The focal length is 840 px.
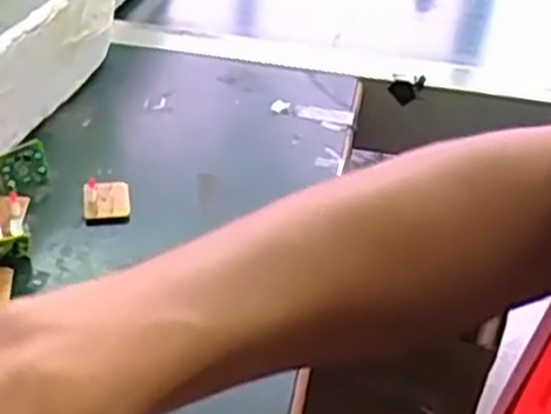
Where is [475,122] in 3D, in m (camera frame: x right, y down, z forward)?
(0.140, -0.059, 0.600)

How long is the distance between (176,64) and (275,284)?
341mm

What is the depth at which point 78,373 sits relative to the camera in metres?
0.233

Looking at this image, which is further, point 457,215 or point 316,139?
point 316,139

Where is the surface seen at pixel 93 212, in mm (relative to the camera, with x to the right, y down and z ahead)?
(-98, 3, 443)

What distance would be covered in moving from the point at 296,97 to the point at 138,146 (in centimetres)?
11.2

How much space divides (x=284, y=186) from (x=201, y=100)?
0.088m

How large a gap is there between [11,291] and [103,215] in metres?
0.069

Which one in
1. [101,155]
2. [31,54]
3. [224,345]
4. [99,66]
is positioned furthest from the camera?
[99,66]

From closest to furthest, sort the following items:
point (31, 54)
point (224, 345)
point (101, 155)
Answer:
point (224, 345) → point (31, 54) → point (101, 155)

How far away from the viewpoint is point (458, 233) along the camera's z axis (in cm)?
31.1

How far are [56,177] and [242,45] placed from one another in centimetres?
21.5

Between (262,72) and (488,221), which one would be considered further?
(262,72)

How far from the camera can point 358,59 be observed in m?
0.598

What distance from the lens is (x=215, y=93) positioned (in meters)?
0.558

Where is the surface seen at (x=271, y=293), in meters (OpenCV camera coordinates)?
(-0.001, 0.028, 0.268)

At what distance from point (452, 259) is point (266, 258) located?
7.5cm

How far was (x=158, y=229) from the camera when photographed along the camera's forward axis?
51.3 cm

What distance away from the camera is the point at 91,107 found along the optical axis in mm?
532

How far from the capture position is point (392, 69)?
0.596 meters

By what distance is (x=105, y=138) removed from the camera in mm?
519

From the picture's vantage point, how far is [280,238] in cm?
28.7

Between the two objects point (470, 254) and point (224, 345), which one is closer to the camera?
point (224, 345)
